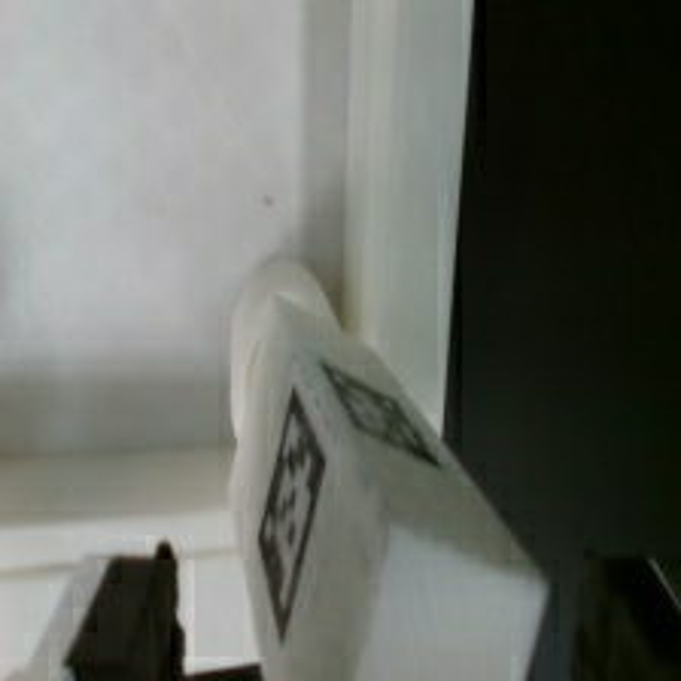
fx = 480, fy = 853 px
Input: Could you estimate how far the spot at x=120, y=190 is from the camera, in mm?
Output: Close to 135mm.
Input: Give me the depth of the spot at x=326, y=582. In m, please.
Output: I'd estimate 0.074m.
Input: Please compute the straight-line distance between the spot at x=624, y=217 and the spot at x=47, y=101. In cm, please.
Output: Straight line: 18.9cm.
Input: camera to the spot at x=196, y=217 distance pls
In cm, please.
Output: The spot at x=196, y=217 sits about 14.1cm away.
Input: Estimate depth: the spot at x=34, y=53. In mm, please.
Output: Roughly 126mm from the viewpoint.
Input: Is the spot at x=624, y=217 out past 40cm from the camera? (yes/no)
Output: No.
